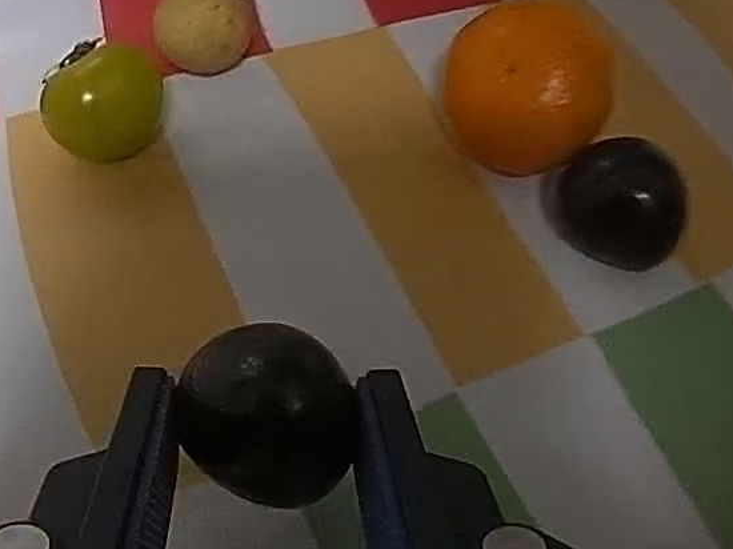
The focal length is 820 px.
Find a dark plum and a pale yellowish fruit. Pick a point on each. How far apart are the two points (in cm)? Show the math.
Dark plum: pixel (267, 428), depth ≈ 10.7 cm
Pale yellowish fruit: pixel (201, 20), depth ≈ 20.4 cm
Gap across the image ≈ 7.6 cm
Depth gap = 20.4 - 10.7 = 9.7 cm
Total distance = √(gap across the image² + depth gap²) = √(7.6² + 9.7²) = 12.3 cm
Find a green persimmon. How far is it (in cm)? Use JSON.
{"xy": [104, 101], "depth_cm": 18.3}
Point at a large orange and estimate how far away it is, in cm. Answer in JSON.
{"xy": [528, 84], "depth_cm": 17.2}
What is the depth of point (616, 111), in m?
0.209
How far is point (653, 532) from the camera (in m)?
0.131
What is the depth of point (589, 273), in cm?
17.2
